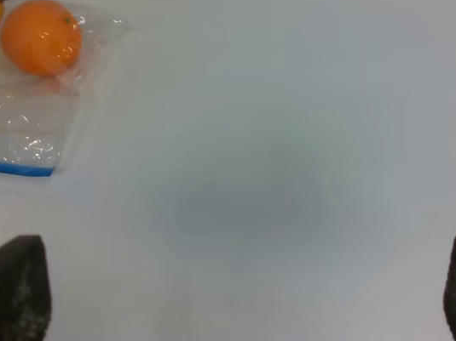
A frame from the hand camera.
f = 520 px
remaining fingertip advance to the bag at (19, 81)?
15.4 inches

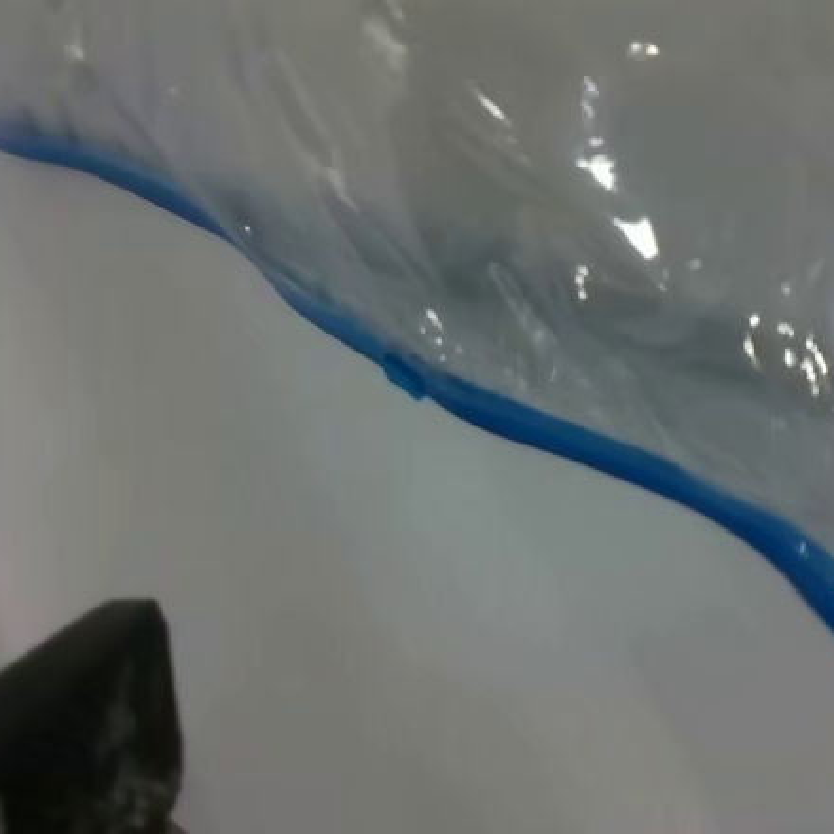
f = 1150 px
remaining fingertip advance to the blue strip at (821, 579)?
2.6 inches

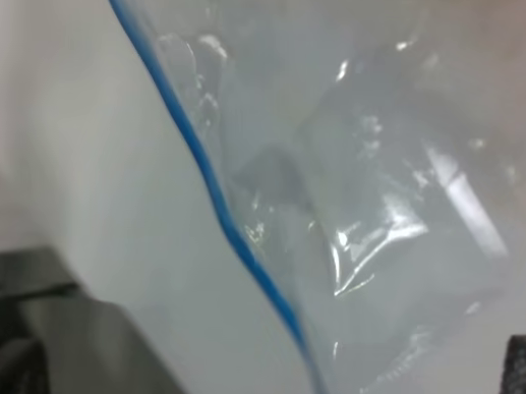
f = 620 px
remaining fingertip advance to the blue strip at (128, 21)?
12.7 inches

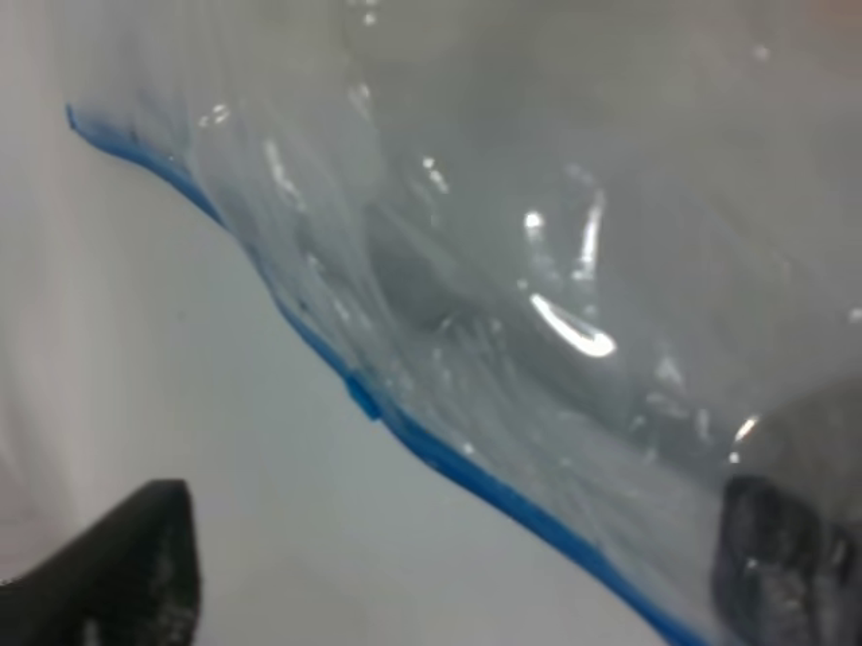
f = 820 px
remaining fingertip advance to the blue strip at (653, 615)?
1.2 inches

